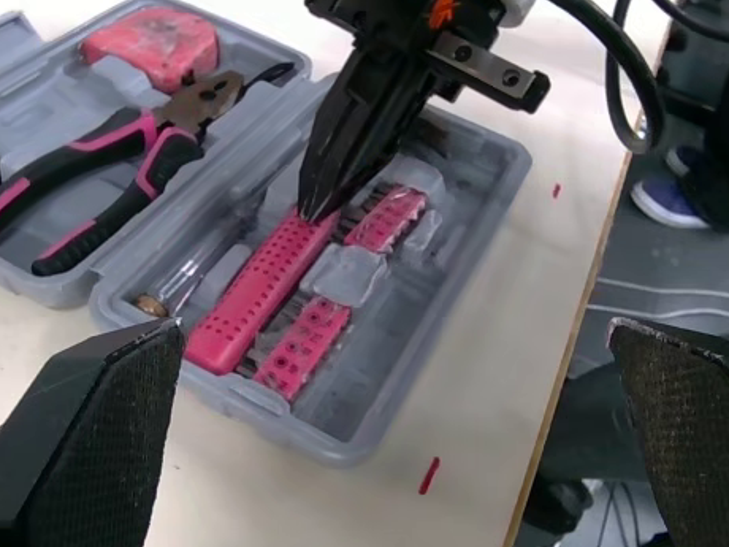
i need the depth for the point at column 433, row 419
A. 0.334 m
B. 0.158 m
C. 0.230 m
C.
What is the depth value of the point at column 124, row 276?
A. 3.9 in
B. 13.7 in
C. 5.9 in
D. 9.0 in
D.
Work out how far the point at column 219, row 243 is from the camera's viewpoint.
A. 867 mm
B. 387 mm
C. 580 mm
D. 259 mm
D.
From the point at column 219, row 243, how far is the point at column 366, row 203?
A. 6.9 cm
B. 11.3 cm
A.
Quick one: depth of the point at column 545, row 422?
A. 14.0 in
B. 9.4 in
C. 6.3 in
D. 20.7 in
B.
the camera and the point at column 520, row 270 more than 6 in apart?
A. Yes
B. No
A.
